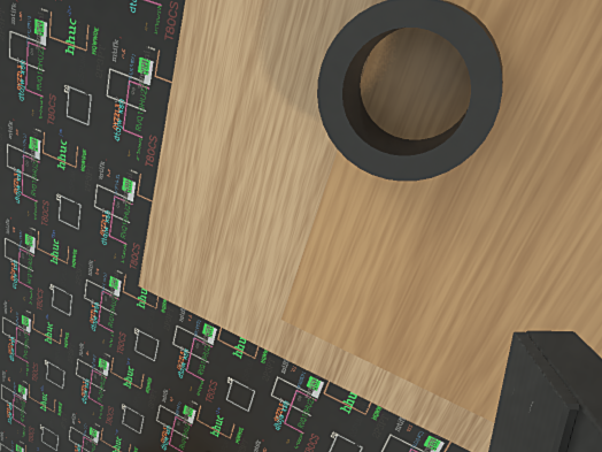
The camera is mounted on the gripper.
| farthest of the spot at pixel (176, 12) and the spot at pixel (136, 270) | The spot at pixel (136, 270) |
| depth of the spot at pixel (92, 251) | 1.6 m |
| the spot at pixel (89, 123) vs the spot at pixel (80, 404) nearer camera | The spot at pixel (89, 123) |
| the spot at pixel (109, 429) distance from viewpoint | 1.9 m |
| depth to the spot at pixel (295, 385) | 1.5 m |
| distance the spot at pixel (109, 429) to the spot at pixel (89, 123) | 1.1 m |
